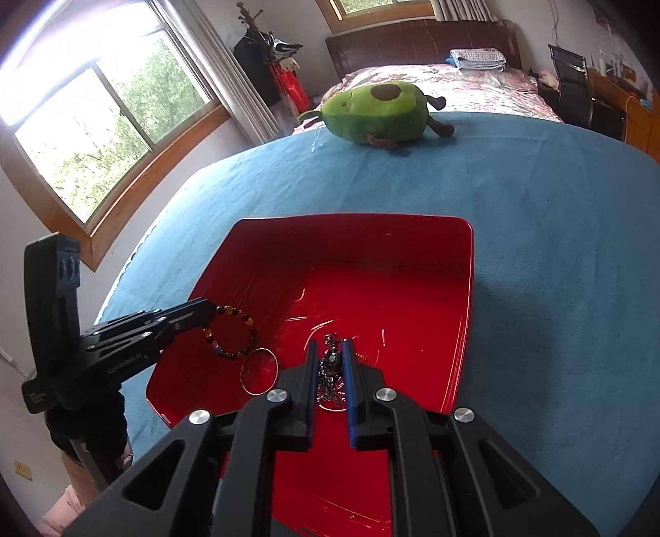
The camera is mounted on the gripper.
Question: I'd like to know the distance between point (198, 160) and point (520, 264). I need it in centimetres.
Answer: ~183.5 cm

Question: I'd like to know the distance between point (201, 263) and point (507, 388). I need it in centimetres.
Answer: ~43.9 cm

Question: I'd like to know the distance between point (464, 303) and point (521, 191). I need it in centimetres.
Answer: ~17.4 cm

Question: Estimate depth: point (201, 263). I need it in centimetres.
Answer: ~38.8 cm

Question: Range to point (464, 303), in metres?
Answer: ~0.195 m

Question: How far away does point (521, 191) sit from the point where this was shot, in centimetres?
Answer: ~22.5 cm

